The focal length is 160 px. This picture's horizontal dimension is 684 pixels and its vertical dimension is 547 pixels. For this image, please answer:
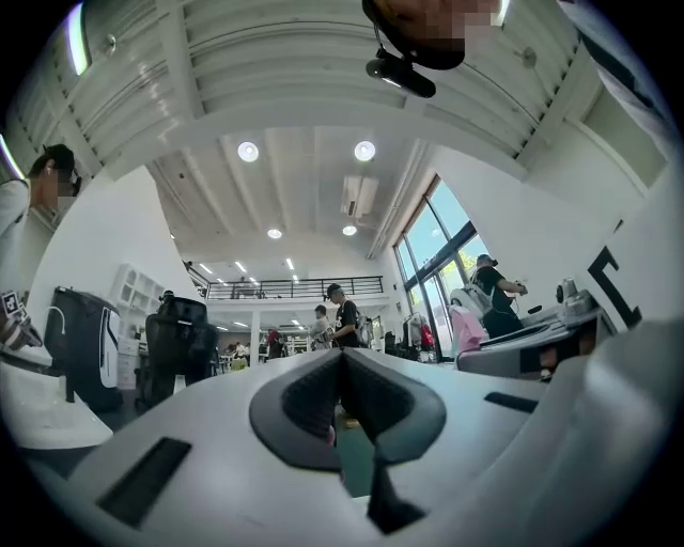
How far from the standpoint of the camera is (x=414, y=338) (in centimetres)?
428.9

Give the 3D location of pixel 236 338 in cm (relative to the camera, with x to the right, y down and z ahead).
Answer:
(-468.8, 313.2, 630.1)

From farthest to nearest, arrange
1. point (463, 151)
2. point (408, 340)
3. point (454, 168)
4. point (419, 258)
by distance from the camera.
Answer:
1. point (419, 258)
2. point (408, 340)
3. point (454, 168)
4. point (463, 151)

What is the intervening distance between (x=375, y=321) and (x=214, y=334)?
6.694 meters

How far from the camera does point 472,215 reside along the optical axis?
2.469m

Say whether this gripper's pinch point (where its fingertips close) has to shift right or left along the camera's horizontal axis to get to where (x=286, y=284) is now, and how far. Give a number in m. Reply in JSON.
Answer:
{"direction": "left", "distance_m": 2.344}

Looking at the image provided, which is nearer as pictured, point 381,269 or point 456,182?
point 456,182

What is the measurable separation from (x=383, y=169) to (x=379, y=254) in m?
3.754

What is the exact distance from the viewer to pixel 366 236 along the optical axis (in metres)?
7.745

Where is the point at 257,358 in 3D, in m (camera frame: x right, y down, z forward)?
(-3.187, 3.442, 5.373)

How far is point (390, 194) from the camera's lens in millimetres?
5634

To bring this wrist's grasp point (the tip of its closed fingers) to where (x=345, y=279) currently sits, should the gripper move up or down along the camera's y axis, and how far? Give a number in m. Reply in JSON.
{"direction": "down", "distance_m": 0.359}

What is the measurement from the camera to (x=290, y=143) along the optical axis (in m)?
4.196

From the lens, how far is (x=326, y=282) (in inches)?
268.22

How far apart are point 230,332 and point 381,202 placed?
876.5cm

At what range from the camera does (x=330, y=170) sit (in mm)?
4953

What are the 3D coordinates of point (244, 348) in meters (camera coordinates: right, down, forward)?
(-4.212, 3.509, 6.099)

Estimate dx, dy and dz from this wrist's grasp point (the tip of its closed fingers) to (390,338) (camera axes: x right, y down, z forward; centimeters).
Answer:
(171.6, 225.6, 493.4)

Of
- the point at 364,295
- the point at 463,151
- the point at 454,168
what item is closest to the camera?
the point at 463,151

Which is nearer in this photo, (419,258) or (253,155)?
(253,155)

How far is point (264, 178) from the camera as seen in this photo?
528.5 centimetres

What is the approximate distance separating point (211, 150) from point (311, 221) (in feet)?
16.237

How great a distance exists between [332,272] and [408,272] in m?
3.156

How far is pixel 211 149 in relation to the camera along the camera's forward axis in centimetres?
379.4

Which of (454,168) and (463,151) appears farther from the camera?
(454,168)

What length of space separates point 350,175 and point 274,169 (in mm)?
2646

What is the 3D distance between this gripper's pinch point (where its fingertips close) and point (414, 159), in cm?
504.3
